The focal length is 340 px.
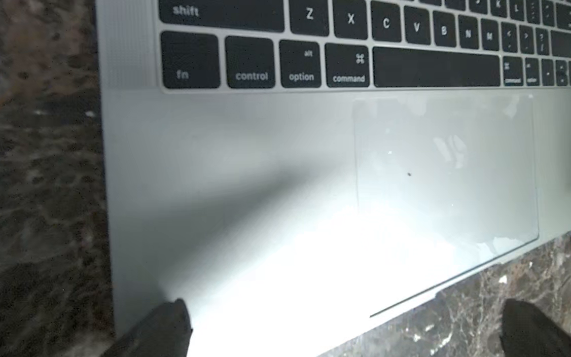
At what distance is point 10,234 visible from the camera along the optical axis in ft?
0.348

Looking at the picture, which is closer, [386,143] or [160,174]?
[160,174]

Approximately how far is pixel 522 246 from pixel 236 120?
0.600 feet

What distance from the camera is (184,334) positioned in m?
0.107

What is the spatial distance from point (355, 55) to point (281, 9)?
0.116ft

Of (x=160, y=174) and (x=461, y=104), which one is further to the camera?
(x=461, y=104)

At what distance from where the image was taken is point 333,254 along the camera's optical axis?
0.142 m

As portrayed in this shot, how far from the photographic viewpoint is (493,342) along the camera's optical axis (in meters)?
0.199

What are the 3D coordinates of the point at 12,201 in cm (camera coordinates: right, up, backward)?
(-7.0, -0.4, -10.5)

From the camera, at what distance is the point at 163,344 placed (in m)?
0.094

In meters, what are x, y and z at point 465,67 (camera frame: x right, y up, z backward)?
(0.094, 0.054, -0.160)

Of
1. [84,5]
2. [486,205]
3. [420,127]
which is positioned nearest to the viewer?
[84,5]

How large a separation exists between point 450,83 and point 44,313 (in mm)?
172

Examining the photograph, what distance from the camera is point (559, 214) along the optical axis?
205 mm

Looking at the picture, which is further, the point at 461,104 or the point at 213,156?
the point at 461,104

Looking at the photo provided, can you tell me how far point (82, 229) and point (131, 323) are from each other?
0.099 ft

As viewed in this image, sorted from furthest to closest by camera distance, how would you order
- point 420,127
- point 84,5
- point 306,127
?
1. point 420,127
2. point 306,127
3. point 84,5

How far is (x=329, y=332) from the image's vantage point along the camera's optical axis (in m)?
0.145

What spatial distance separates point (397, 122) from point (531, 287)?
15.7 centimetres

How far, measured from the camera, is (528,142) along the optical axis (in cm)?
18.8

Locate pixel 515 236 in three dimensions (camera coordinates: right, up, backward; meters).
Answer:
(0.136, -0.033, -0.189)

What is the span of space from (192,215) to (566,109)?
0.241 metres

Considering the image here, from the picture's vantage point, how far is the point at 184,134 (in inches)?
4.56
